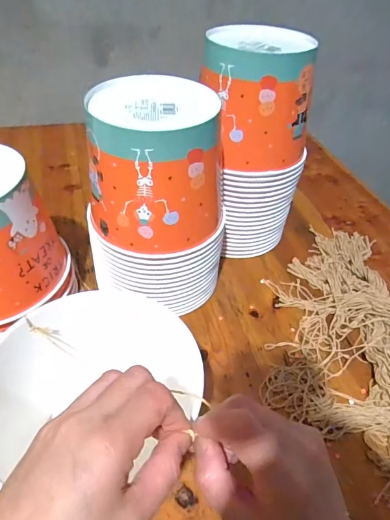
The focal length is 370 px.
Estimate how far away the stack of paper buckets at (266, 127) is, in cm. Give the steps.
Edges: (263, 25), (237, 258)
Actual size ≈ 32.3 cm
Apparent size = √((263 − 237)² + (258 − 25)²) = 234 px
Depth = focal length × actual size / apparent size = 370 × 32.3 / 234 = 51.1 cm
